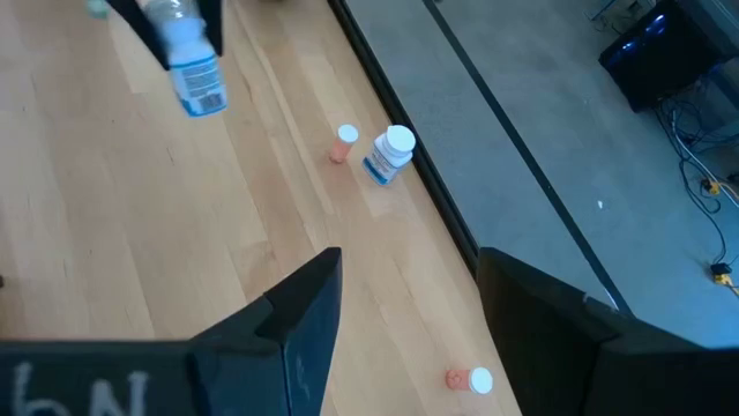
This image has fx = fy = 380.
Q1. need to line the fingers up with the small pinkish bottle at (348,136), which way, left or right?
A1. Left

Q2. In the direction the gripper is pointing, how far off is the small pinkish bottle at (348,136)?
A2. Approx. 382 mm

